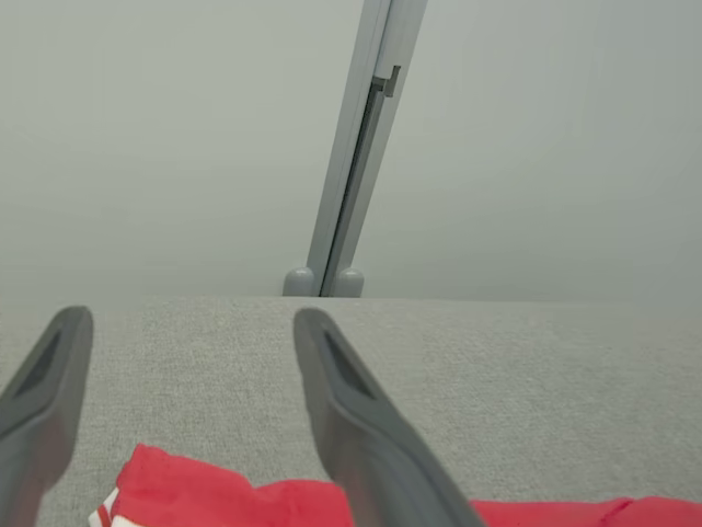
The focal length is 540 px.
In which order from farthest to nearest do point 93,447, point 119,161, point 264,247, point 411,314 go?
point 264,247
point 119,161
point 411,314
point 93,447

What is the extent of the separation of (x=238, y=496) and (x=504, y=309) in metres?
0.33

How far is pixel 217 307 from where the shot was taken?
0.39m

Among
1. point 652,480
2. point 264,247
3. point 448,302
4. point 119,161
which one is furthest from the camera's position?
point 264,247

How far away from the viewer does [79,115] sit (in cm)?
54.5

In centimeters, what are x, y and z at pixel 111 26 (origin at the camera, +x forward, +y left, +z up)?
(51.7, 24.1, 24.6)

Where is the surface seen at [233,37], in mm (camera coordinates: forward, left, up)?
(566, 123, 240)

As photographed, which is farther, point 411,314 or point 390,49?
point 390,49

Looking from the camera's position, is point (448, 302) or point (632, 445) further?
point (448, 302)

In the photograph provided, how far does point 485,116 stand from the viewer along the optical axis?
71.7 cm

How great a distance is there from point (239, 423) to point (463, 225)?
564 mm

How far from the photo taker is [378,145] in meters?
0.69

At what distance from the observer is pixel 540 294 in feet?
2.93

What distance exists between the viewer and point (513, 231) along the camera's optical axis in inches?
32.20

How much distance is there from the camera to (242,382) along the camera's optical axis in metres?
0.31

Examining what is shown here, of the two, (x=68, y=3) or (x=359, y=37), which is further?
(x=359, y=37)

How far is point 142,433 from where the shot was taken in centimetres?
25.5

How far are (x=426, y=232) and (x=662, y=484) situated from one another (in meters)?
0.49

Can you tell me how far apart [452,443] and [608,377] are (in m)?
0.16

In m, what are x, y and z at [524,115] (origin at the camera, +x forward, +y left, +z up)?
(0.732, -0.204, 0.179)

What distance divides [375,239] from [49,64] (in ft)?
1.50

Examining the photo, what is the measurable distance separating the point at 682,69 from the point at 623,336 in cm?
45.1

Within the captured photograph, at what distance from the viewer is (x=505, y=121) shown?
2.390 ft
